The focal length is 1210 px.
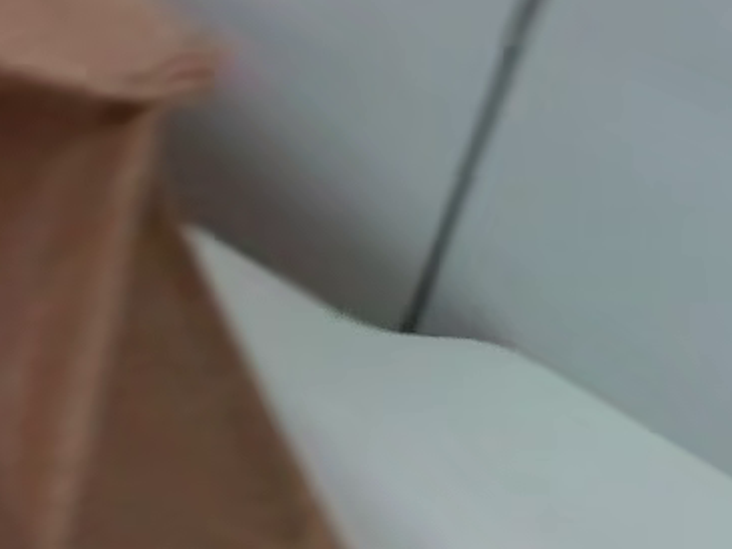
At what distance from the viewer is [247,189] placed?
426mm

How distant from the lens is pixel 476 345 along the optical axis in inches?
16.16

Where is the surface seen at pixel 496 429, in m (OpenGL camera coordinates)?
(0.042, -0.050, -0.389)

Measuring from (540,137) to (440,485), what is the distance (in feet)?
0.365

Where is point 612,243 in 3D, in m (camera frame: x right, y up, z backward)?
(0.073, 0.009, -0.355)

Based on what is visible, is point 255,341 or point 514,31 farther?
point 255,341

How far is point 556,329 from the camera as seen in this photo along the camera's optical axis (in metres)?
0.392

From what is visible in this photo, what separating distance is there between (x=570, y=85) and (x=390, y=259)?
0.107 metres

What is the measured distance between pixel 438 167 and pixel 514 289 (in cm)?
4.9

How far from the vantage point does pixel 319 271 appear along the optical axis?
1.413 feet

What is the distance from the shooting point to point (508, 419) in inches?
15.44

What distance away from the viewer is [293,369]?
39.2cm

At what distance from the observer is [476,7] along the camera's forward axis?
325 mm

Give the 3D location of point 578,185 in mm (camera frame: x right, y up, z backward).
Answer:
(61, 26, -347)

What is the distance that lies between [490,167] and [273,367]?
96 mm

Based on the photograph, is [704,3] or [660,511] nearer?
[704,3]

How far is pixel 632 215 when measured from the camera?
1.130 ft

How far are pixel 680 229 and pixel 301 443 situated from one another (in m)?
0.131

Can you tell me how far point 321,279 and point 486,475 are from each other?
0.320ft

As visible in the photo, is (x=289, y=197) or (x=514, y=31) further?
(x=289, y=197)

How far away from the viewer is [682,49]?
30.1cm
